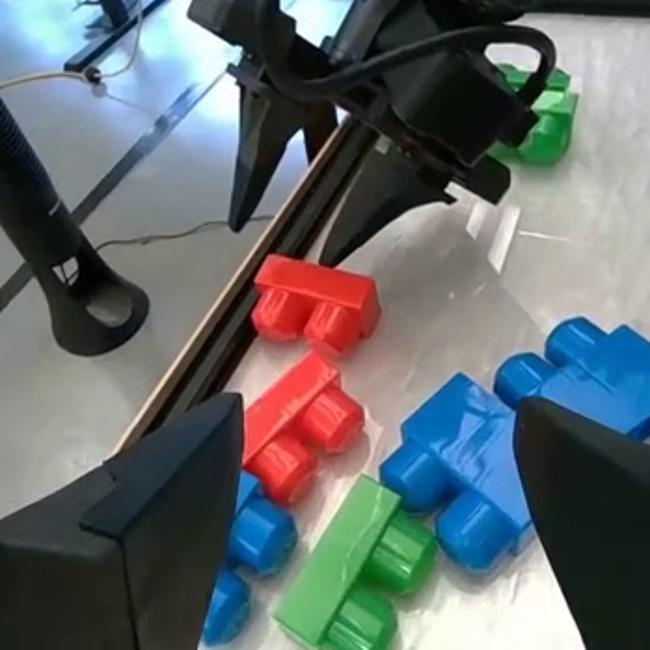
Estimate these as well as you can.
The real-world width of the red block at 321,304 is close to 4 centimetres.
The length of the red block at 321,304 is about 6 centimetres.
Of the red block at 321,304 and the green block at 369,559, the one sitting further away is the red block.
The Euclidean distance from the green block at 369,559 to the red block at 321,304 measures 13 centimetres.
